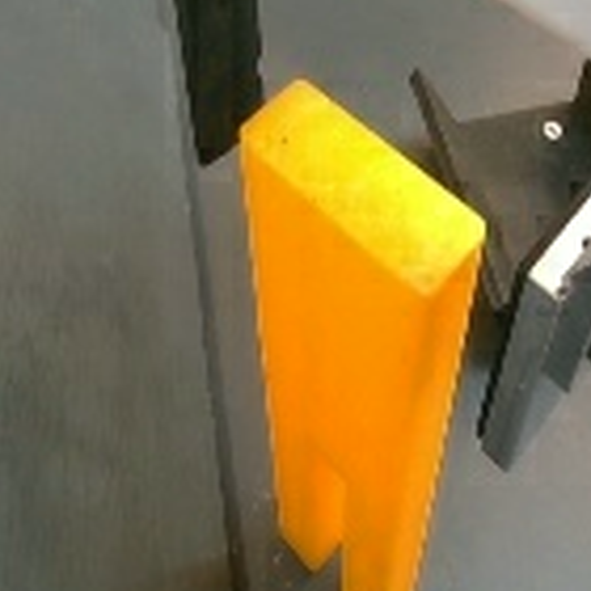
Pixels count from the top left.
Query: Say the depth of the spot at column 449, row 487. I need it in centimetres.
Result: 26.6 centimetres.
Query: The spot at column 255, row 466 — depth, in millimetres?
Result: 275 millimetres.
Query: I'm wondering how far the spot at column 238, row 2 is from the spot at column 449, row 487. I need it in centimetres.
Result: 18.0 centimetres.
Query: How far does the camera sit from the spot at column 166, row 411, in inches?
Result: 10.2 inches.
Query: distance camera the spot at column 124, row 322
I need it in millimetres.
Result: 265 millimetres.
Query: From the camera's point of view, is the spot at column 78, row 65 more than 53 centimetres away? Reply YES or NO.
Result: NO.
